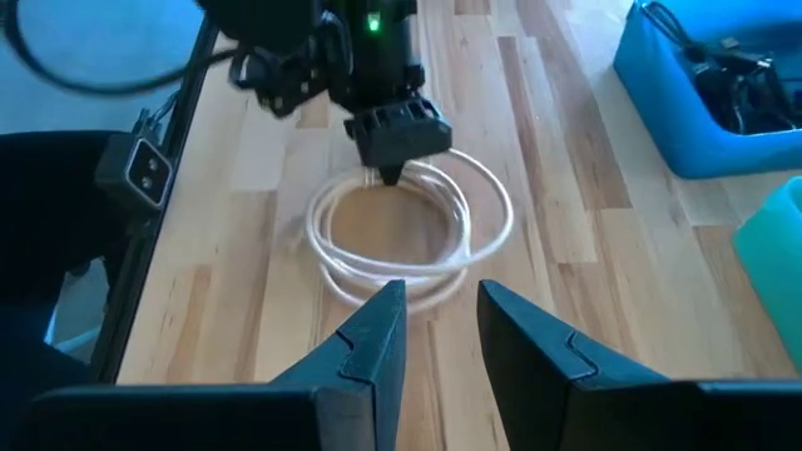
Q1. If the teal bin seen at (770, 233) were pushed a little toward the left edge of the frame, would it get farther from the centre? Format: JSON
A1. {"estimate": "no"}

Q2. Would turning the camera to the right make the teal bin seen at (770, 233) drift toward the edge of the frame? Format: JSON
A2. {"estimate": "no"}

